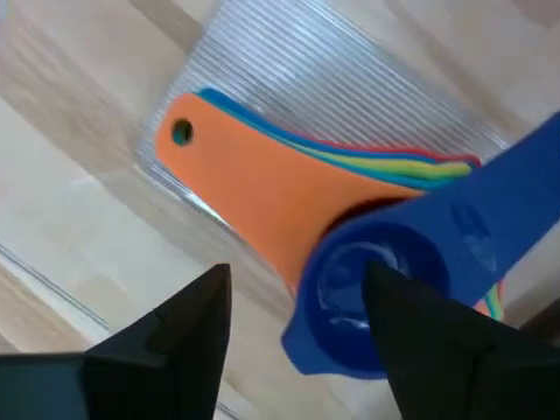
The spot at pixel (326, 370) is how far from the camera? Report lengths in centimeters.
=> 11.9 centimeters
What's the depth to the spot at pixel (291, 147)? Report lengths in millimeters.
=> 131 millimeters
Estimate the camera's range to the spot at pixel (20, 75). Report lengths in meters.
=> 0.206 meters
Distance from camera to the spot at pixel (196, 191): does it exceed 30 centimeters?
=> no
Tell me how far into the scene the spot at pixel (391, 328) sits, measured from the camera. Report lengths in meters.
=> 0.087 meters
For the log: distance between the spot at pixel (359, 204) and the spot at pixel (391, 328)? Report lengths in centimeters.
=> 4.9 centimeters
